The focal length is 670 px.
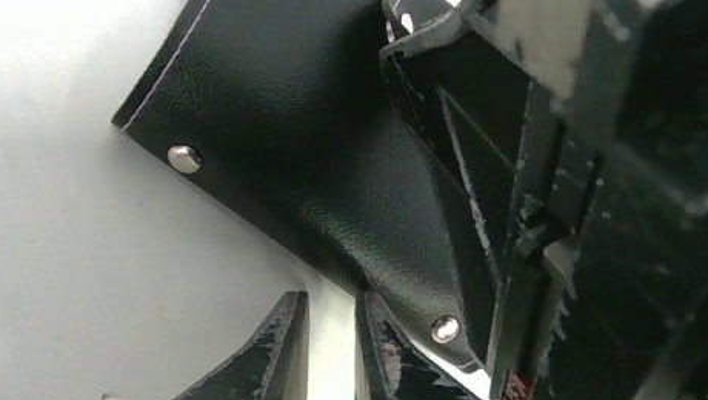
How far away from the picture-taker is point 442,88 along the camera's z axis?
0.402ft

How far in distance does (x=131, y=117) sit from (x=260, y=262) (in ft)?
0.139

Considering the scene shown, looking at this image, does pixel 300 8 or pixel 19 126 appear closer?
pixel 19 126

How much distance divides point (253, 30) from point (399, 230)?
0.182ft

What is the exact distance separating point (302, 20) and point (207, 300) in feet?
0.212

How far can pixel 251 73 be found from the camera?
0.141 meters

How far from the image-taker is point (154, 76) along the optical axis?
132 millimetres

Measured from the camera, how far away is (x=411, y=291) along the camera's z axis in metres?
0.156

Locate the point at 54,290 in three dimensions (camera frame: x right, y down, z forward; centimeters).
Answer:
(-5.6, 1.7, 12.2)

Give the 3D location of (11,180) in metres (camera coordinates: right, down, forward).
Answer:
(-0.063, -0.004, 0.121)

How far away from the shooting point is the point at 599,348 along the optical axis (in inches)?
2.98

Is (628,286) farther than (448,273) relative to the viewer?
No

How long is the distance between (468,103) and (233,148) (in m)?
0.050

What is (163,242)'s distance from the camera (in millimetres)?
136

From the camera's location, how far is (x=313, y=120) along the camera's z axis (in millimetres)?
147

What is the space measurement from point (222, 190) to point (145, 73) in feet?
0.091

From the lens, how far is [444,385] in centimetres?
9.2

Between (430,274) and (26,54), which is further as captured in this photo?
(430,274)

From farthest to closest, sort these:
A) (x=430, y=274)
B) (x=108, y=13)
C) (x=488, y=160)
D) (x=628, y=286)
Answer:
(x=430, y=274) > (x=108, y=13) > (x=488, y=160) > (x=628, y=286)

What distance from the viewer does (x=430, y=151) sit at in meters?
0.135

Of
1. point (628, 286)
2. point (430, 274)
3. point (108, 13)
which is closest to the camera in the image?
point (628, 286)

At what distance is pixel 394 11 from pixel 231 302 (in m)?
0.076

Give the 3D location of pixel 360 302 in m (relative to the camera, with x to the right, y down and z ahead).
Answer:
(0.001, 0.021, 0.137)
